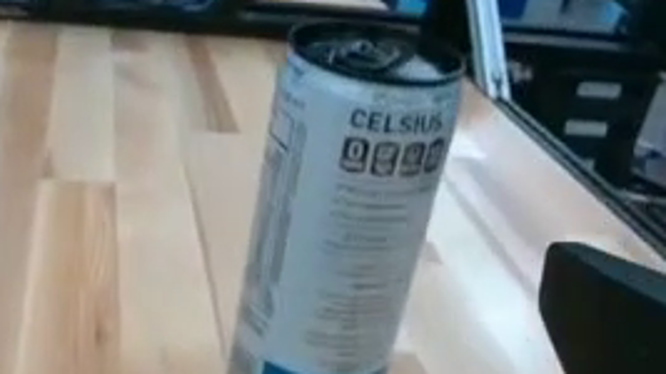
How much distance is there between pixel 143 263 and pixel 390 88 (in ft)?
0.663

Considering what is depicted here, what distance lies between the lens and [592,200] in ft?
1.877

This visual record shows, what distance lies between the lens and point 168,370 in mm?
328

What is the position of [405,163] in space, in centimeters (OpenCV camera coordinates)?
(2.0, -0.7, 25.0)

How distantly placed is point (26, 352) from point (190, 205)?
0.524ft

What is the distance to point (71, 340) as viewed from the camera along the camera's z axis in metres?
0.328

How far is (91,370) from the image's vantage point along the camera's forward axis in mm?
316

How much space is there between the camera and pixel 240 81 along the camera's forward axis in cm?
64.8

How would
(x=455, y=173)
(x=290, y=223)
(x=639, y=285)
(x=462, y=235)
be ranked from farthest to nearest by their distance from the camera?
(x=455, y=173) → (x=462, y=235) → (x=290, y=223) → (x=639, y=285)

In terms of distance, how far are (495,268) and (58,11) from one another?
0.443 metres

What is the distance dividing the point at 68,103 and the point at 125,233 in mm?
179

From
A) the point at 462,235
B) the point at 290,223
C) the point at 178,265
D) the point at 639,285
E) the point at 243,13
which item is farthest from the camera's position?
the point at 243,13

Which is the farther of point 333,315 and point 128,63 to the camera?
point 128,63

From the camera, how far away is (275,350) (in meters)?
0.276

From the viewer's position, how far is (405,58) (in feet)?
0.826

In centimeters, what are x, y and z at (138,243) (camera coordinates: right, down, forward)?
(-10.1, 2.9, 41.0)

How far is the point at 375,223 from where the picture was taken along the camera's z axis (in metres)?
0.256

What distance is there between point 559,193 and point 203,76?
274mm

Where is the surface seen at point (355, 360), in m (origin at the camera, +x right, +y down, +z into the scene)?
(0.006, 0.058, 0.281)

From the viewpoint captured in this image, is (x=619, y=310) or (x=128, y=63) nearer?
(x=619, y=310)

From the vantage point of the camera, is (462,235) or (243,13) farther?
(243,13)

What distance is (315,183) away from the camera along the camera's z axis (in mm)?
248

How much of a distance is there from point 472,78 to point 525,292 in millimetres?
353
